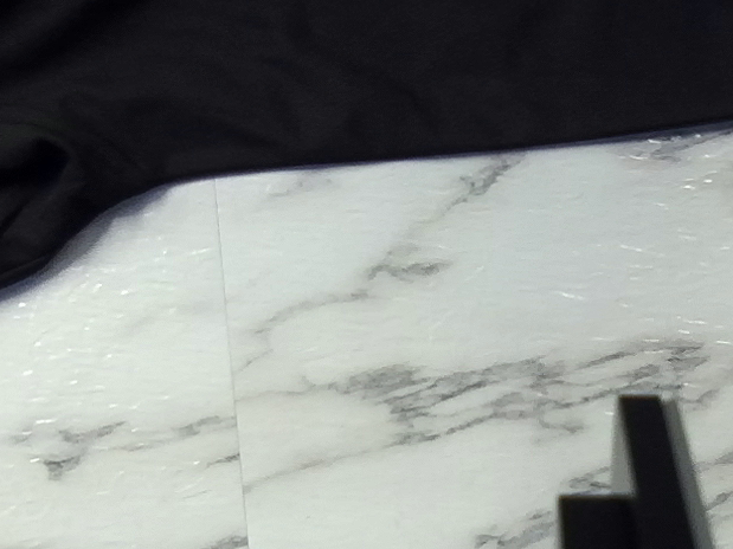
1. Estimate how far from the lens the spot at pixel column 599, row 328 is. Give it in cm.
53.9
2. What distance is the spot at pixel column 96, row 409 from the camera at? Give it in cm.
55.5
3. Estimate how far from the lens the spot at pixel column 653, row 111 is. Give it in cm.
53.0
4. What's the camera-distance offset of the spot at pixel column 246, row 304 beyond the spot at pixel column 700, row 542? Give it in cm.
44.0
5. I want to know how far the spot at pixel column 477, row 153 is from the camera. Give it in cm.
53.7
